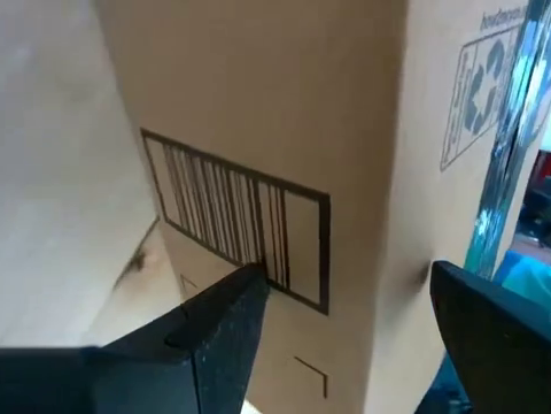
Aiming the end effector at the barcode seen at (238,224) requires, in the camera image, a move up.
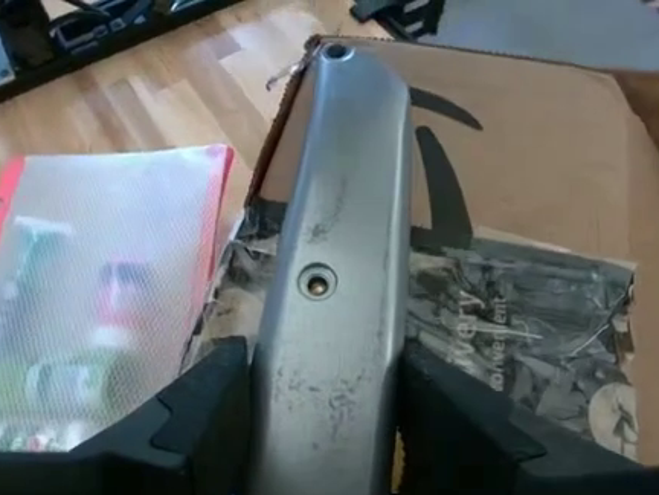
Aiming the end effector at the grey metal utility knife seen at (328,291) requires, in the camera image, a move up.
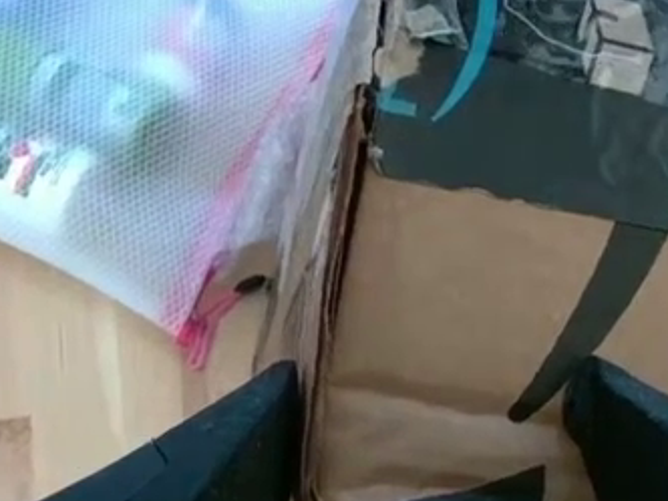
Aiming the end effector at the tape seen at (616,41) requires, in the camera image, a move up.
